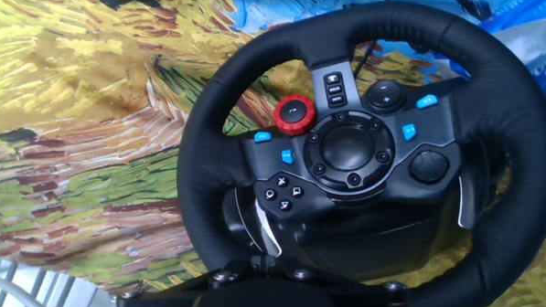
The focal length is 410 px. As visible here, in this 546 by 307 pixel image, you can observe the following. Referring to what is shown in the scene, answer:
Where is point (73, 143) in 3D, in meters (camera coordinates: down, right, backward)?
(-0.012, -0.248, -0.515)

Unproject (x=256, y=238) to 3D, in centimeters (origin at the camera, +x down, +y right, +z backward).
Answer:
(7.3, -1.4, -35.3)

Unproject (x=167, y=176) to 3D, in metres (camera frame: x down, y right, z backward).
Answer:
(0.029, -0.132, -0.519)

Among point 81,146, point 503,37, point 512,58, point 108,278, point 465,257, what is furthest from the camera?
point 108,278

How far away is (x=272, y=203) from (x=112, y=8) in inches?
11.69

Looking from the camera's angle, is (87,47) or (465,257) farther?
(87,47)

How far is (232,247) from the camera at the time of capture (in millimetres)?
299

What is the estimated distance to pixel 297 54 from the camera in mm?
360

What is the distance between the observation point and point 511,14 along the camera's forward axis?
0.394 m

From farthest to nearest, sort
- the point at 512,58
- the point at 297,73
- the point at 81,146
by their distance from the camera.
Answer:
the point at 81,146
the point at 297,73
the point at 512,58

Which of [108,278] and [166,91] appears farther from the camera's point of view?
[108,278]

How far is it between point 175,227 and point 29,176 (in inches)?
7.85

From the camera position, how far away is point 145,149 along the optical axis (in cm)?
50.9

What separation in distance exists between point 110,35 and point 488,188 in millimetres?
407

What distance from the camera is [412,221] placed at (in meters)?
0.349

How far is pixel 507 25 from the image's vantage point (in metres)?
0.389

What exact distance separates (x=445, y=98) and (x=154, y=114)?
0.324 m

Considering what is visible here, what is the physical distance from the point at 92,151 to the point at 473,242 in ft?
1.432

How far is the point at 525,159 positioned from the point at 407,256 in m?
0.164

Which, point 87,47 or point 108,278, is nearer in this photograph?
point 87,47

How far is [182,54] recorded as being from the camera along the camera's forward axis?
1.502 ft

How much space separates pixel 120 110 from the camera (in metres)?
0.490

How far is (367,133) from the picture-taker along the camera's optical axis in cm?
31.6
